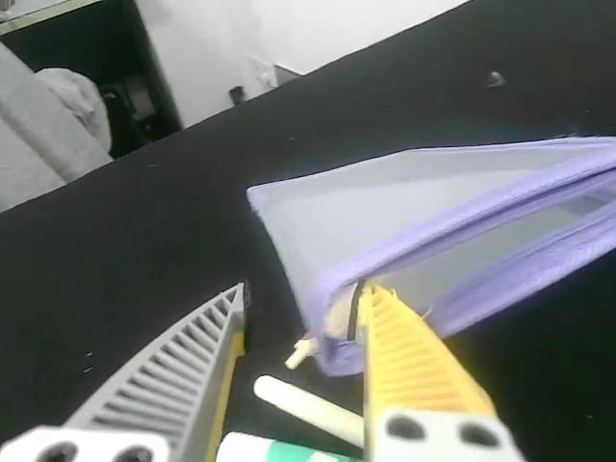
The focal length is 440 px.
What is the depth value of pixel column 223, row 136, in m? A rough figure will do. Pixel column 223, row 136 sits about 0.43 m away.
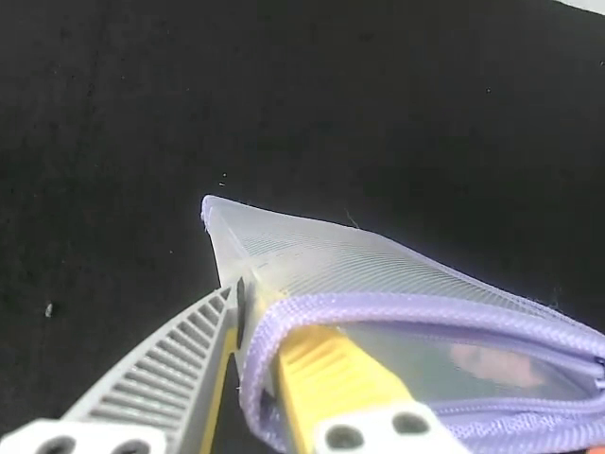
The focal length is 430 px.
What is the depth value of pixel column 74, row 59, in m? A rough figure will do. Pixel column 74, row 59 sits about 0.30 m away.
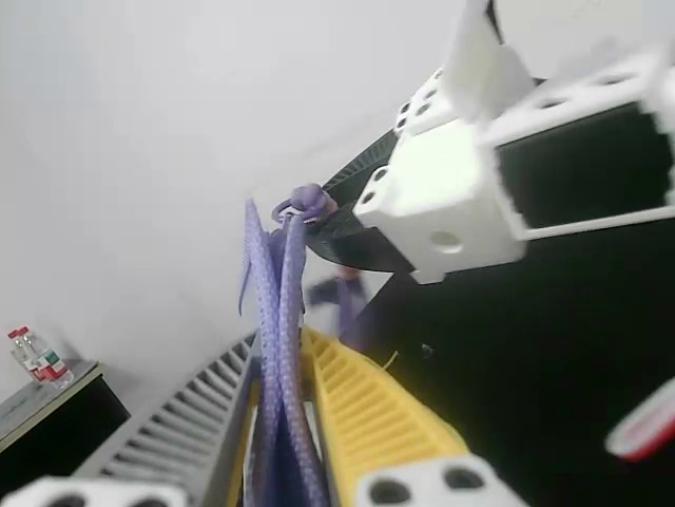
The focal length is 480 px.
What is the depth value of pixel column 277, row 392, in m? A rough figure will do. Pixel column 277, row 392 sits about 0.11 m away.
